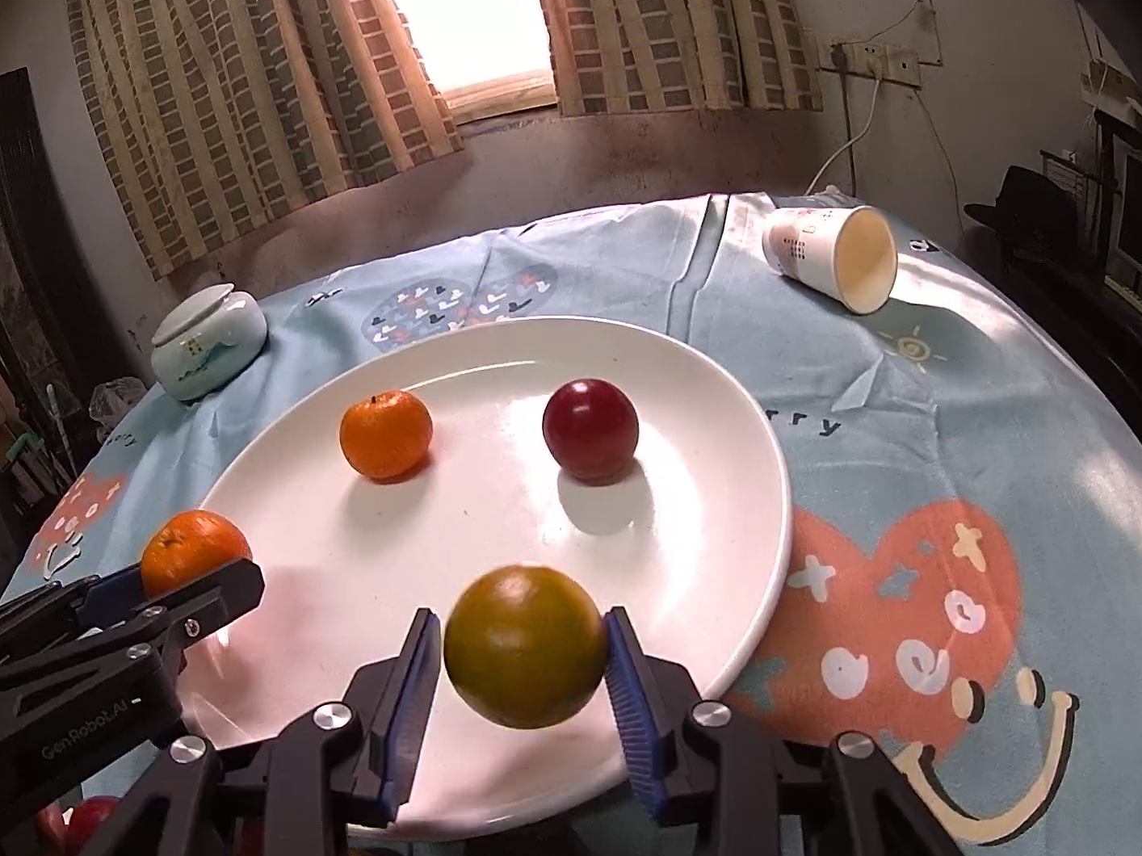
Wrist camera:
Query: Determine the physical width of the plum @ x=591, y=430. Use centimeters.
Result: 3.8
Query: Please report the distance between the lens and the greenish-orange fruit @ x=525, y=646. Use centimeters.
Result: 9.9
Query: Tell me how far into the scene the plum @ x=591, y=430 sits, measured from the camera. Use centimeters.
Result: 18.6
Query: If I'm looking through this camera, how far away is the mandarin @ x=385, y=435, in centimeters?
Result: 21.8
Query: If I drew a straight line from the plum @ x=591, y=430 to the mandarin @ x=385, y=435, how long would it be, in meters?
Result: 0.094
